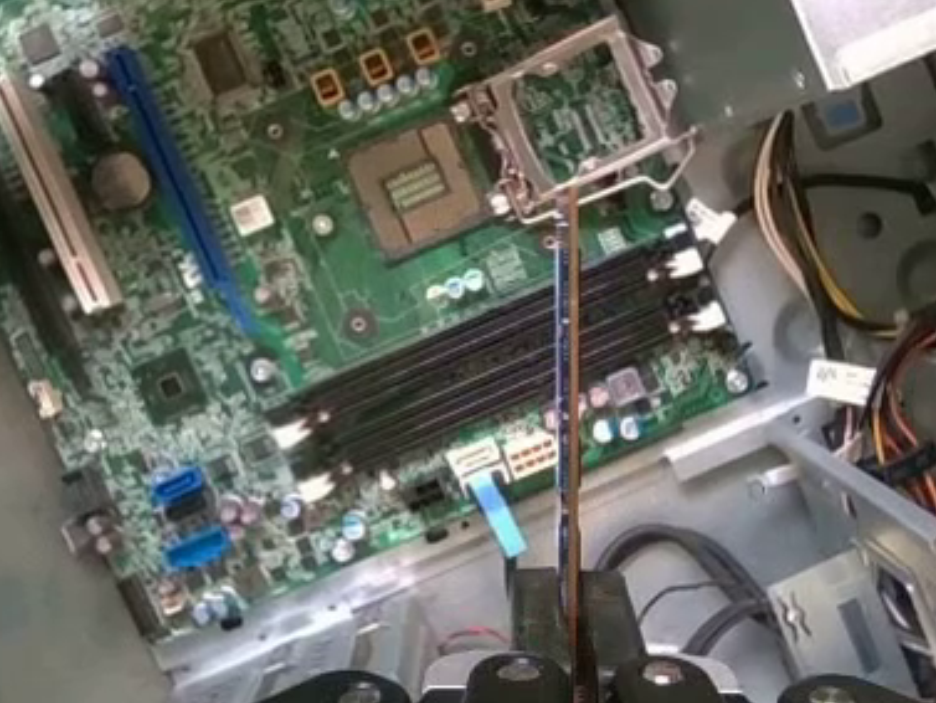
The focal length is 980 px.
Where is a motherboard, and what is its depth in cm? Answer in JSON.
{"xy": [247, 177], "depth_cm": 35.1}
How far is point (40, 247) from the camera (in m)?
0.346
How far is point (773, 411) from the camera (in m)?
0.369
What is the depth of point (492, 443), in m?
0.355
